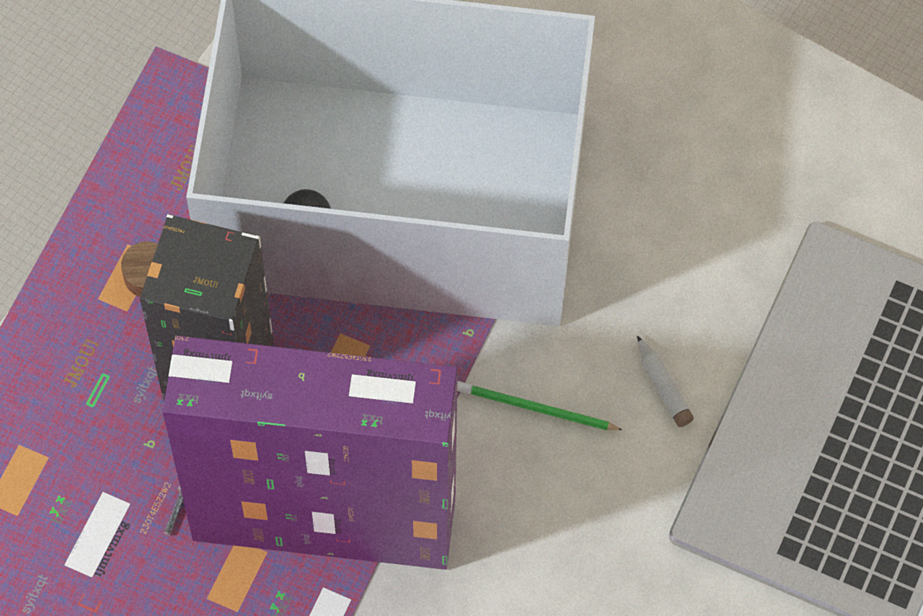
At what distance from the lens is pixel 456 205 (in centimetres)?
249.0

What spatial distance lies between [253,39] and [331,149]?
0.383 ft

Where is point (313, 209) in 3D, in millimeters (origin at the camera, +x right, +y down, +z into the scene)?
(-115, -77, 2303)

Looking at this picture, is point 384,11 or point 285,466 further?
point 384,11

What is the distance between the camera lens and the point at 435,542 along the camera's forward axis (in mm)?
2306

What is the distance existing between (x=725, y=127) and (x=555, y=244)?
29.0cm

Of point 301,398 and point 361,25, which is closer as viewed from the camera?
point 301,398

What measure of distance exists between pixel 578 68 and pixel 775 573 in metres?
0.448

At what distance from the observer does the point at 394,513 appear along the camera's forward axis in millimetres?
2254

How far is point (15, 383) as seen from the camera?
2.426 m

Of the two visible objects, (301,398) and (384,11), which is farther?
(384,11)

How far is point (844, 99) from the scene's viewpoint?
2.539m

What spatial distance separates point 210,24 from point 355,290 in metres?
1.166

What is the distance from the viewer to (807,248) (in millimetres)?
2469

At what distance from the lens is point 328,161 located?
250.5cm

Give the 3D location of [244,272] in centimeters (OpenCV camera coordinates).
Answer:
(-16.5, -2.7, 223.7)

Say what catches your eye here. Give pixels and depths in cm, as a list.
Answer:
- pencil [536, 407]: 241.3 cm

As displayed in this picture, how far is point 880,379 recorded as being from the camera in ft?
7.946
